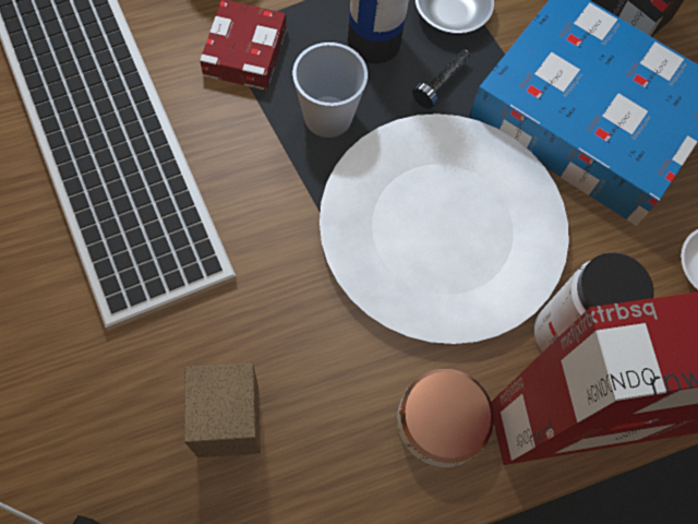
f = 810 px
The actual distance between point (288, 385) and the bolt at pixel (429, 91) is close to 0.342 m.
The depth of the plate at pixel (444, 228) is 0.819 m.
distance from the plate at pixel (444, 228) to the box at pixel (601, 104) is roughly 0.203 m
Measured from the camera, the bolt at pixel (429, 91) is 0.851 m away.
In camera coordinates, the keyboard at pixel (111, 156) has a depth of 0.815 m.
